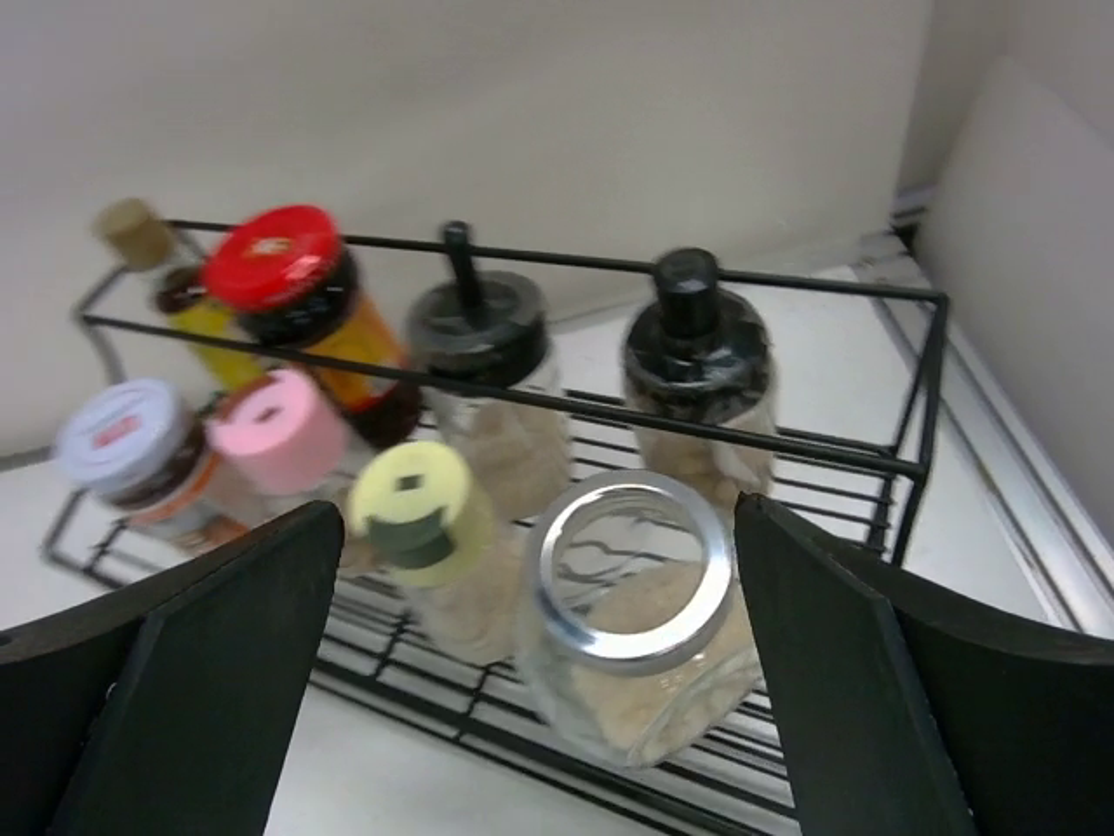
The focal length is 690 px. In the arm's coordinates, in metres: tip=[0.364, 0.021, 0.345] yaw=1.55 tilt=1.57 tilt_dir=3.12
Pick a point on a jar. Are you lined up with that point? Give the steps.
Jar: pixel (636, 653)
Spot straight below the gripper: (604, 647)
Offset right in the image ≈ 0.009 m
Offset up in the image ≈ -0.003 m
Image right, in the arm's axes = (cos(yaw), sin(yaw)) = (cos(1.55), sin(1.55)) = (0.021, 1.000)
Image up, in the arm's axes = (-sin(yaw), cos(yaw)) = (-1.000, 0.021)
Move = offset right × image right + offset up × image up = 0.009 × (0.021, 1.000) + (-0.003) × (-1.000, 0.021) = (0.003, 0.009) m
New position = tip + move = (0.364, 0.021) + (0.003, 0.009) = (0.367, 0.030) m
Distance to move = √(0.003² + 0.009²) = 0.009 m
Lined up (within 0.02 m)? 0.009 < 0.02, so yes
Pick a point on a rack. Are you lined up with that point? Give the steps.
Rack: pixel (724, 784)
Spot straight below the gripper: (604, 647)
Offset right in the image ≈ 0.025 m
Offset up in the image ≈ 0.010 m, ignoring height (the point only appears below the landing spot because of the viewpoint)
Image right, in the arm's axes = (cos(yaw), sin(yaw)) = (cos(1.55), sin(1.55)) = (0.021, 1.000)
Image up, in the arm's axes = (-sin(yaw), cos(yaw)) = (-1.000, 0.021)
Move = offset right × image right + offset up × image up = 0.025 × (0.021, 1.000) + 0.010 × (-1.000, 0.021) = (-0.009, 0.025) m
New position = tip + move = (0.364, 0.021) + (-0.009, 0.025) = (0.355, 0.046) m
Distance to move = √((-0.009)² + 0.025²) = 0.027 m
Lined up (within 0.02 m)? 0.027 ≥ 0.02, so no
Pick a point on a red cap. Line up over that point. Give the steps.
Red cap: pixel (281, 251)
Spot straight below the gripper: (604, 647)
Offset right in the image ≈ -0.133 m
Offset up in the image ≈ 0.179 m
Image right, in the arm's axes = (cos(yaw), sin(yaw)) = (cos(1.55), sin(1.55)) = (0.021, 1.000)
Image up, in the arm's axes = (-sin(yaw), cos(yaw)) = (-1.000, 0.021)
Move = offset right × image right + offset up × image up = -0.133 × (0.021, 1.000) + 0.179 × (-1.000, 0.021) = (-0.182, -0.129) m
New position = tip + move = (0.364, 0.021) + (-0.182, -0.129) = (0.182, -0.108) m
Distance to move = √((-0.182)² + (-0.129)²) = 0.223 m
Already lined up (within 0.02 m)? 0.223 ≥ 0.02, so no
